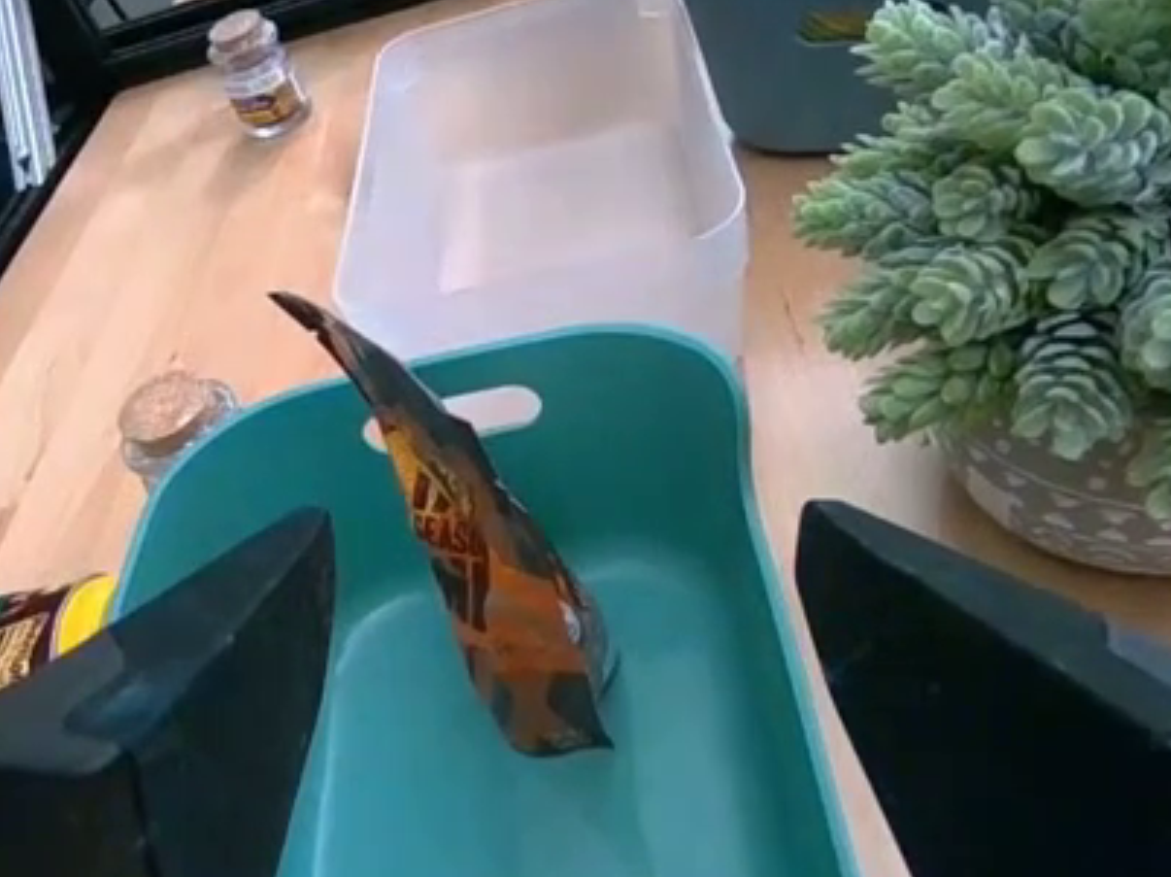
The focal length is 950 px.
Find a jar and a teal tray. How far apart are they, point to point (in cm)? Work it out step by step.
Jar: pixel (263, 88), depth: about 51.6 cm
Teal tray: pixel (685, 826), depth: about 21.8 cm
Difference in the image plane: about 31.1 cm
Depth difference = 51.6 - 21.8 = 29.8 cm
Distance = sqrt(difference in the image plane^2 + depth difference^2) = sqrt(31.1^2 + 29.8^2) = 43.1 cm
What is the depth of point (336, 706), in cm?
26.4
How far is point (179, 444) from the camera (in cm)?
28.4
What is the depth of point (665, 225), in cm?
37.7
